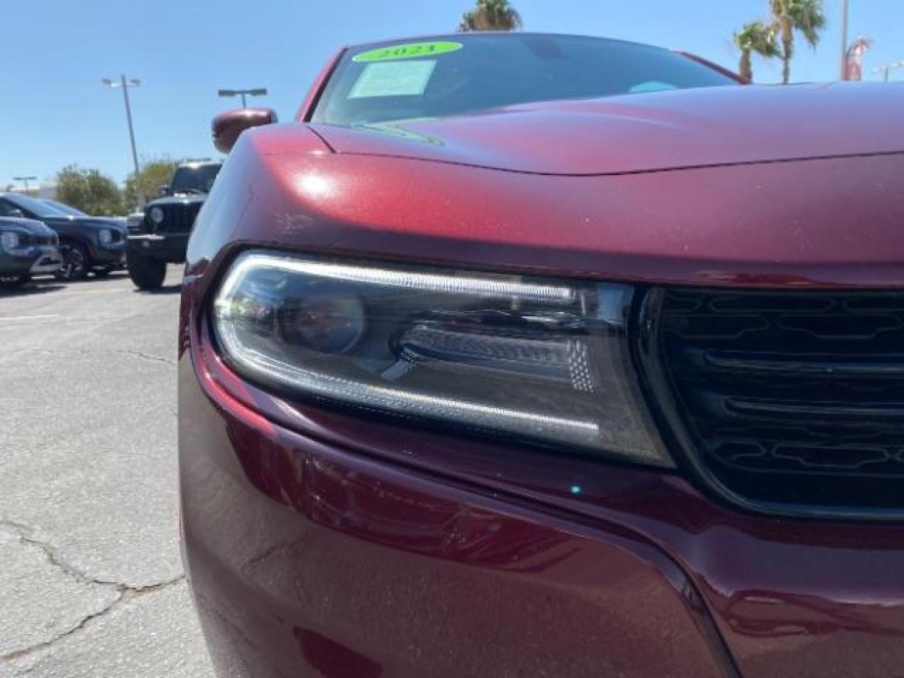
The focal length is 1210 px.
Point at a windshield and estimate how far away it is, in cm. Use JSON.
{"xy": [497, 73], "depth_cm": 386.3}
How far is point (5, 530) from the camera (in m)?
3.906
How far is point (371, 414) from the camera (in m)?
2.262
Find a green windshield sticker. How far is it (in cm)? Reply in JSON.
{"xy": [407, 51], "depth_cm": 402.8}
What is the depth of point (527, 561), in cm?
215.9
